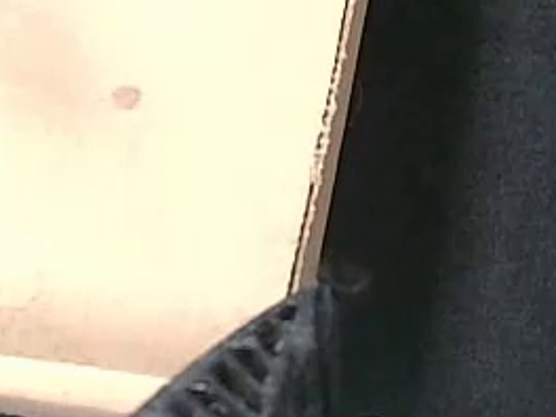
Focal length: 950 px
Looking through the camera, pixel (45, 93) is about 24.1 cm away.
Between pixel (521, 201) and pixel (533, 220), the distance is 0.5 cm.
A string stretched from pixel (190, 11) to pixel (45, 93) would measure 4.0 cm.
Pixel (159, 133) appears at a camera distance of 23.4 cm.
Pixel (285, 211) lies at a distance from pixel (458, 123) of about 4.6 cm.
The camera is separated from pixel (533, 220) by 21.5 cm.
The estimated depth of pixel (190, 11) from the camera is 24.3 cm.
